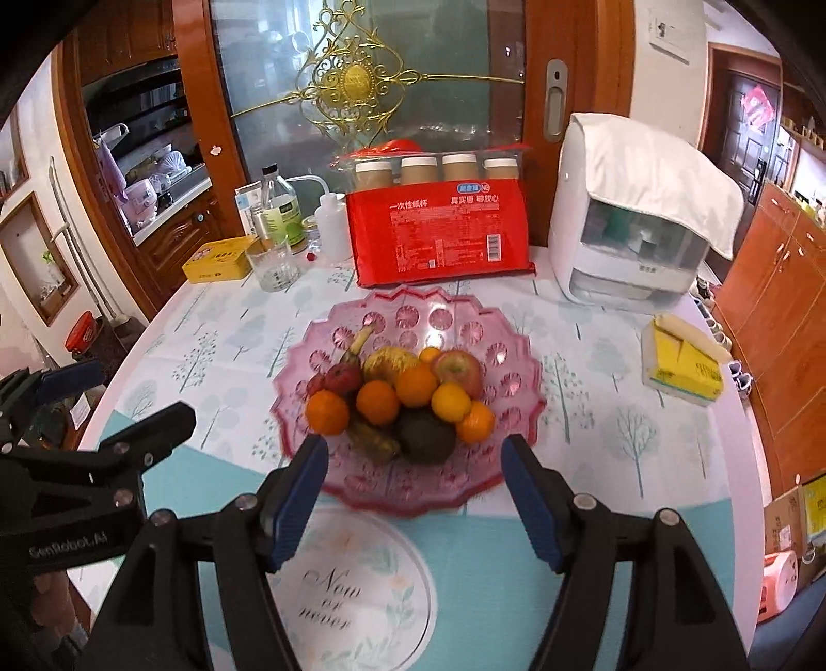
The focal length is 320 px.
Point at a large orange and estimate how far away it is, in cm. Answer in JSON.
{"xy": [328, 413], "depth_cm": 28.7}
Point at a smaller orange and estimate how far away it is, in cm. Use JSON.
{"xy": [377, 401], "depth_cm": 29.3}
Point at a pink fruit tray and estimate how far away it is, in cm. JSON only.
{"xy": [414, 320], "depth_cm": 40.0}
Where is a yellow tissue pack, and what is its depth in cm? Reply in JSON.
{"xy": [675, 366], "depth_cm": 31.1}
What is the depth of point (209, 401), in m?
0.381
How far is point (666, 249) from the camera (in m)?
0.340
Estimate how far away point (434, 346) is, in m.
0.395
